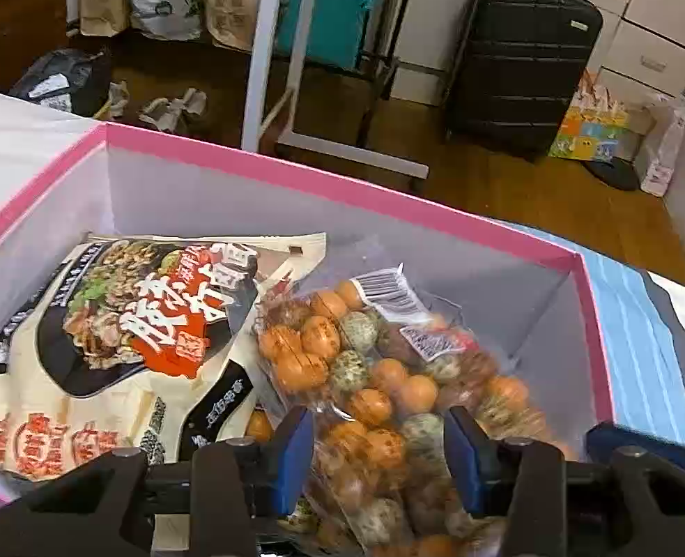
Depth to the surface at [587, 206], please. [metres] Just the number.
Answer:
1.41
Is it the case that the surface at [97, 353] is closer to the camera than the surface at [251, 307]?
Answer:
yes
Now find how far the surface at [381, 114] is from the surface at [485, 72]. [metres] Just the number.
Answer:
0.35
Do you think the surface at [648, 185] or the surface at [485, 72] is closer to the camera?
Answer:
surface at [485, 72]
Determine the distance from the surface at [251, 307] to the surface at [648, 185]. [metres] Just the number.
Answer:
1.76
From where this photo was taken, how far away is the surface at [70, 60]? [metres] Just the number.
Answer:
0.82
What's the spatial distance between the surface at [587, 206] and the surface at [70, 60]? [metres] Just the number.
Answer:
1.38
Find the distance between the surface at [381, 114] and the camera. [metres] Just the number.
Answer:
1.53
